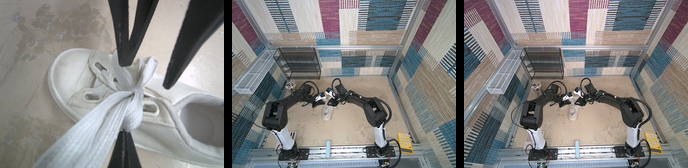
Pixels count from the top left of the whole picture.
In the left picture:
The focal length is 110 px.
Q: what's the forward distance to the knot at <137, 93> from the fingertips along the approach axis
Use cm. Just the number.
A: 1.8
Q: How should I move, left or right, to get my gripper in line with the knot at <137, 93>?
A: right
